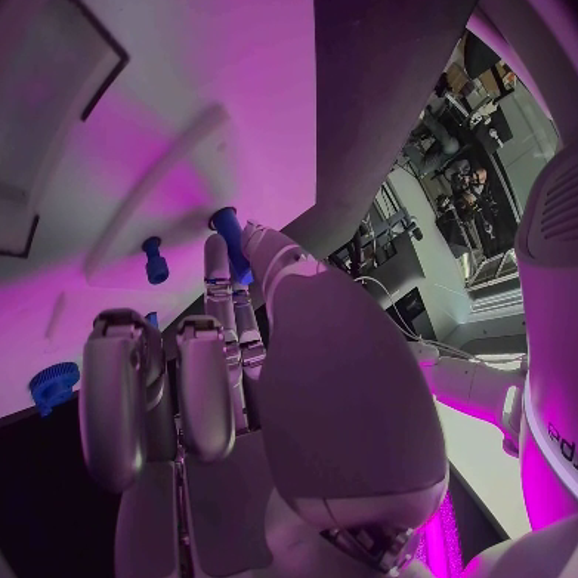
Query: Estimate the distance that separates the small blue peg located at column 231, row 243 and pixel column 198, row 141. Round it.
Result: Roughly 6 cm.
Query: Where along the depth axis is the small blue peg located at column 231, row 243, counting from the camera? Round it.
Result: Roughly 13 cm.
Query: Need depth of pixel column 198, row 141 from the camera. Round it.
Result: Roughly 8 cm.
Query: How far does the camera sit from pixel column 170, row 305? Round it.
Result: Roughly 19 cm.
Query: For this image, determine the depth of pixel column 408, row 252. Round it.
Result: Roughly 134 cm.
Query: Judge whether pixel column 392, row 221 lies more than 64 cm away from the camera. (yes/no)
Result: Yes.
